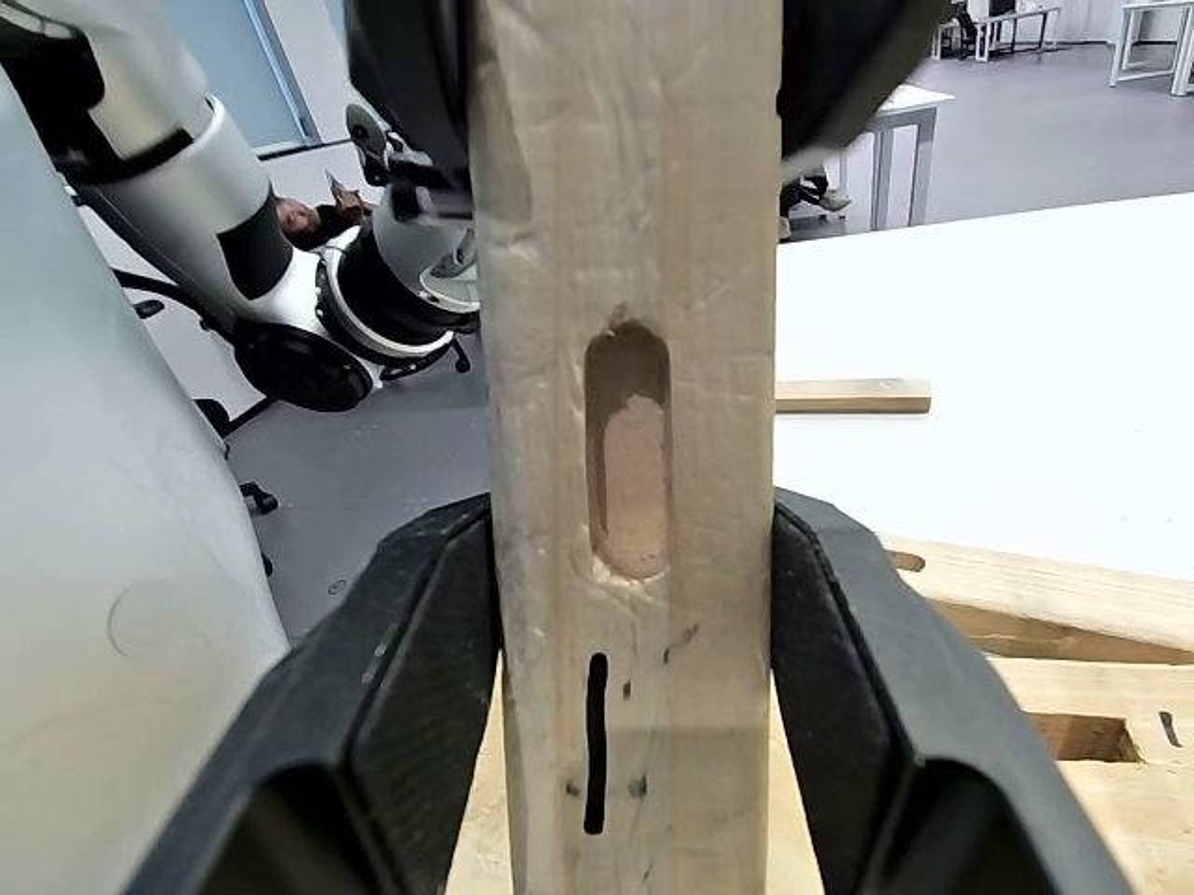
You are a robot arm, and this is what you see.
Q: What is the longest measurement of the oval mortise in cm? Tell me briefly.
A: Approximately 3.6 cm.
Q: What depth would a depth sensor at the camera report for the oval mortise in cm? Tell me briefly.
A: It's roughly 8.0 cm from the lens.
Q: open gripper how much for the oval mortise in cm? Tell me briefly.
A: About 1.2 cm across.
